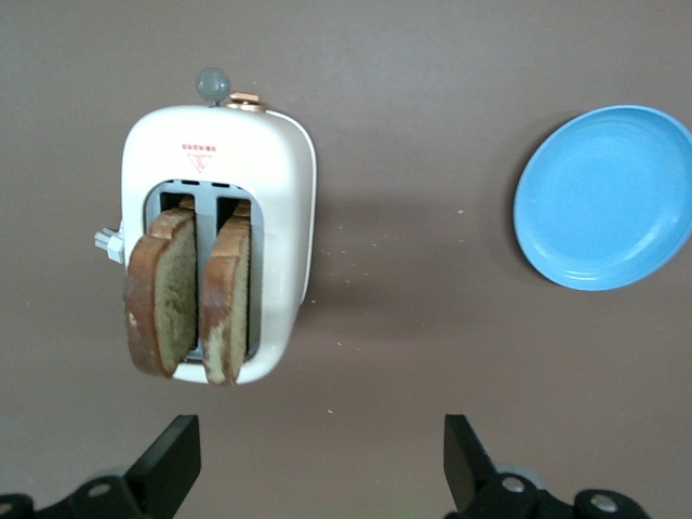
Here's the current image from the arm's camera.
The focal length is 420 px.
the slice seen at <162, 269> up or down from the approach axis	up
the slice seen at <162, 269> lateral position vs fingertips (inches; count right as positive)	-4.3
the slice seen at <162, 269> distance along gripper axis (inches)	4.1
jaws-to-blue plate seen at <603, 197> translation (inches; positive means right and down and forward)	[+11.4, -4.3, +12.0]
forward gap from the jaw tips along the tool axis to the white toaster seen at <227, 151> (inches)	5.5
